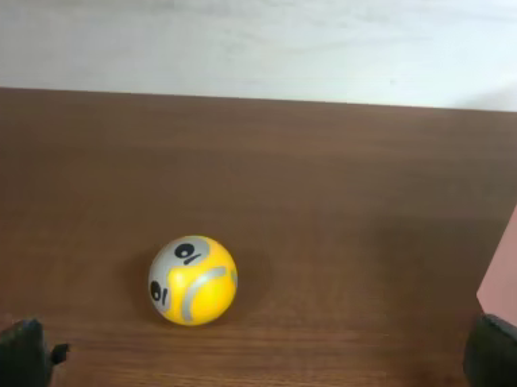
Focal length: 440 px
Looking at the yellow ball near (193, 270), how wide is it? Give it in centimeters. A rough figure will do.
I'd estimate 6 centimetres.
